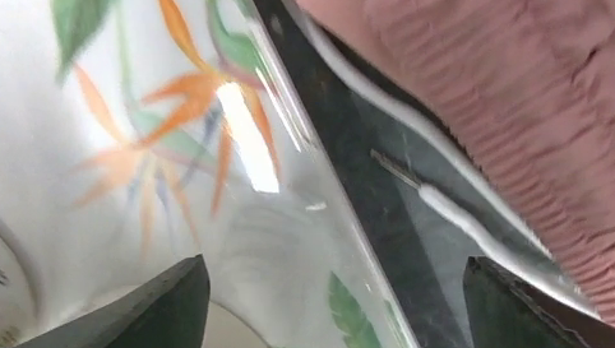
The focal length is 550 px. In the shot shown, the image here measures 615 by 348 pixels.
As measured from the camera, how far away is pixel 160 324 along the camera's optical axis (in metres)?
0.11

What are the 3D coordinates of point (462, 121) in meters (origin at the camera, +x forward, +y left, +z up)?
(0.124, -0.035, 0.012)

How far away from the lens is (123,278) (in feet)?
0.69

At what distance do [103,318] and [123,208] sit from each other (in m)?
0.10

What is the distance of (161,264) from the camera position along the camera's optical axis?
0.20 m

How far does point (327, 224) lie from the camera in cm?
18.8

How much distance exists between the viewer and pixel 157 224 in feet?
0.66

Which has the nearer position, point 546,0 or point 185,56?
point 546,0

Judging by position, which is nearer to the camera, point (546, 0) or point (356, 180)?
point (546, 0)

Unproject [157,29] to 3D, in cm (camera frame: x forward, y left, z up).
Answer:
(18.0, 4.7, 4.5)

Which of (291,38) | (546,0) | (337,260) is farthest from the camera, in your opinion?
(337,260)

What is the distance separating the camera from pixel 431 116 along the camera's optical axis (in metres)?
0.16

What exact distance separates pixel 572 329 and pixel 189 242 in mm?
140

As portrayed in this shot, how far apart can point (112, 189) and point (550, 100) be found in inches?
5.84

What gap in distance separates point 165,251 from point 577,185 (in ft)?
0.46

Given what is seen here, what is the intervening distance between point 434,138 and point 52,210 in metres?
0.14

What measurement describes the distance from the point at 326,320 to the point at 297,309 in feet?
0.04

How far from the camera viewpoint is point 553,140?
12.0cm

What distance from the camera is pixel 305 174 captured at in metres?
0.18

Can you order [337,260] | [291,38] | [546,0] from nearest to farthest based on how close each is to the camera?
1. [546,0]
2. [291,38]
3. [337,260]

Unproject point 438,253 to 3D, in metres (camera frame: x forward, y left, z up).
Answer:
(0.181, -0.044, -0.027)

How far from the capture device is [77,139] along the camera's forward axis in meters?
0.20

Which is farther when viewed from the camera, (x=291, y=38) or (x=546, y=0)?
(x=291, y=38)
